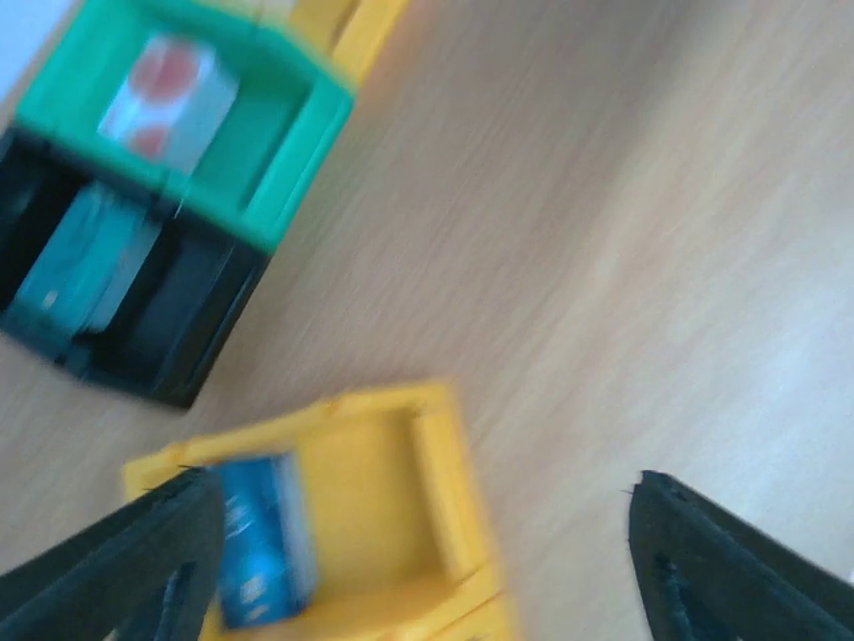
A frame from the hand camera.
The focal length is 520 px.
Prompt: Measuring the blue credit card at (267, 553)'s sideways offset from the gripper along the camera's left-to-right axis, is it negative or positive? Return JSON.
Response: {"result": "negative"}

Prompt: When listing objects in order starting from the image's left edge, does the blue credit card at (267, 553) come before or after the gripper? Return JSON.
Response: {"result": "before"}

